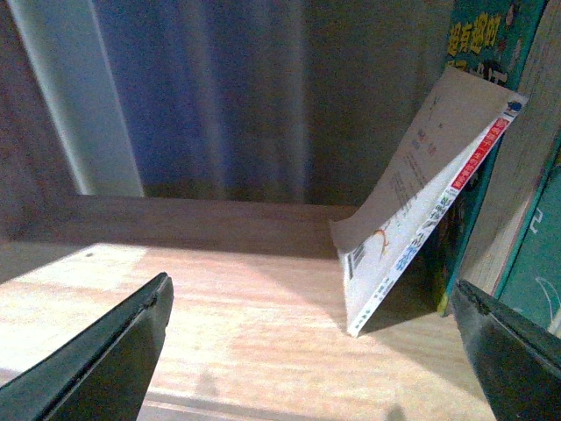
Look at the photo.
Question: How far left or right of the fingertips is the teal-green-spined book at (486, 52), in cm? Count right as positive.
Answer: +13.5

Question: How far is the teal-green-spined book at (486, 52) in front of your fingers, counting only the gripper's forward direction, in cm?
Answer: 18.7

